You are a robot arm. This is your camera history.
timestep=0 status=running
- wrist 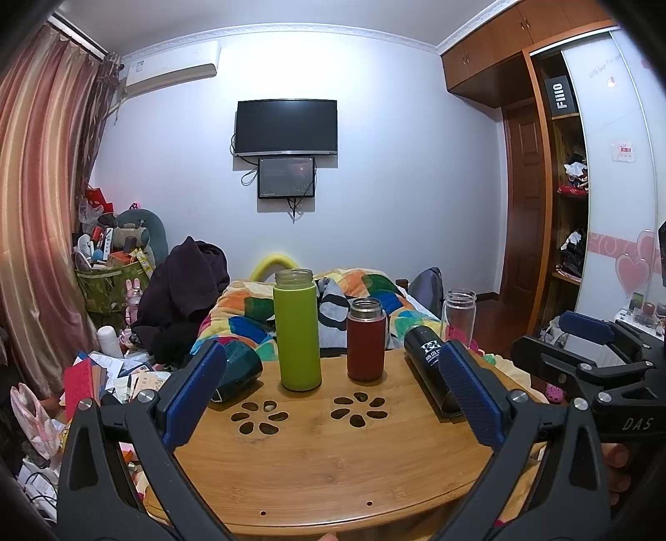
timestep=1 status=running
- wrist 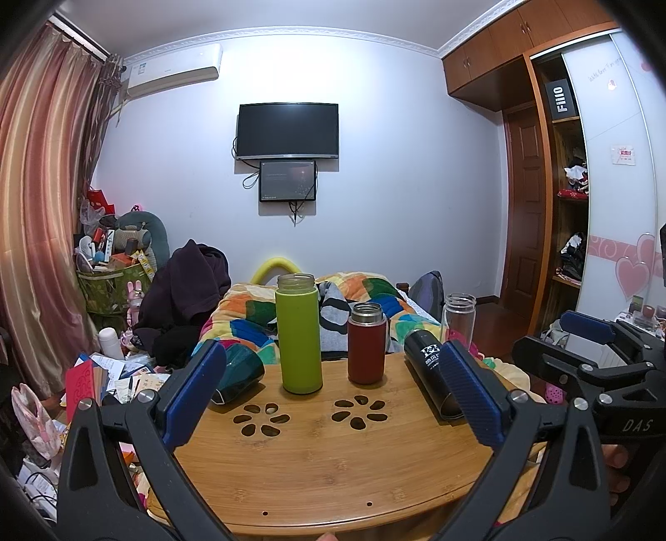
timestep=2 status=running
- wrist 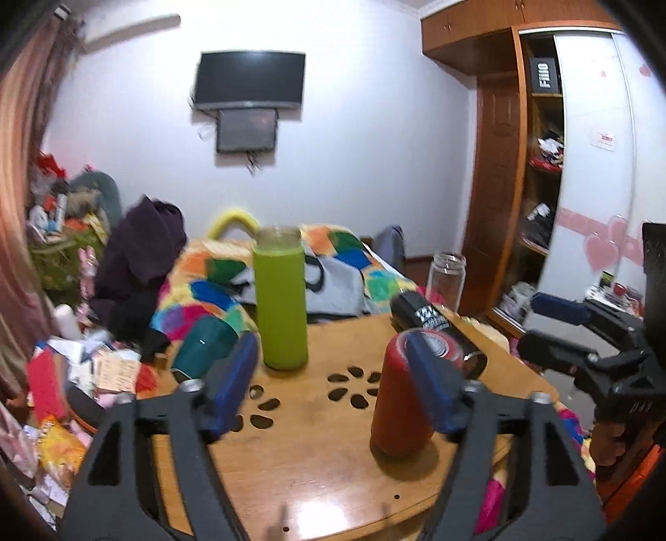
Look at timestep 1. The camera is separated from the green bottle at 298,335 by 351 mm.
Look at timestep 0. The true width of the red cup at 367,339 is 60 mm.
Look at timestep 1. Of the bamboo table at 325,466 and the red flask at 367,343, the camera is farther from the red flask.
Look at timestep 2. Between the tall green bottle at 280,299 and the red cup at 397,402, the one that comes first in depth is the red cup.
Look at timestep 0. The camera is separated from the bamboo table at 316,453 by 234 mm.
